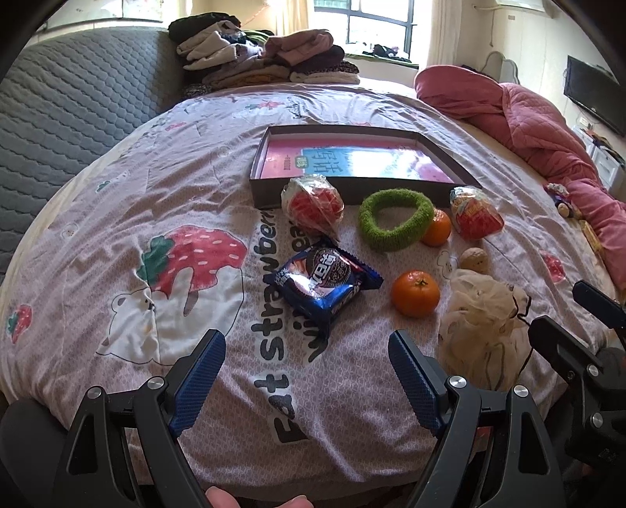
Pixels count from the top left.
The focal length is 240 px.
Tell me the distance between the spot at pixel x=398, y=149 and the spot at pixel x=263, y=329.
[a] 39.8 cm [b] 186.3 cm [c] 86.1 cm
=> a
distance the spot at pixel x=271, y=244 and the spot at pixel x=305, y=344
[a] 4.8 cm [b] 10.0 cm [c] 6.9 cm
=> b
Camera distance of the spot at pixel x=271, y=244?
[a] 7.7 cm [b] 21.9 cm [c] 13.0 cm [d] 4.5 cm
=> b
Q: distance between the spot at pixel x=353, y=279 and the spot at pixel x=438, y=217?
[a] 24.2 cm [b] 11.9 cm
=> b
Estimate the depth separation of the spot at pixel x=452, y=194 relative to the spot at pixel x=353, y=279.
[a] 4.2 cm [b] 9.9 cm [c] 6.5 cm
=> c
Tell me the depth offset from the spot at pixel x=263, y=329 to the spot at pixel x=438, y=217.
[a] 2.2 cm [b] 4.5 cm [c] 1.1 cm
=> b
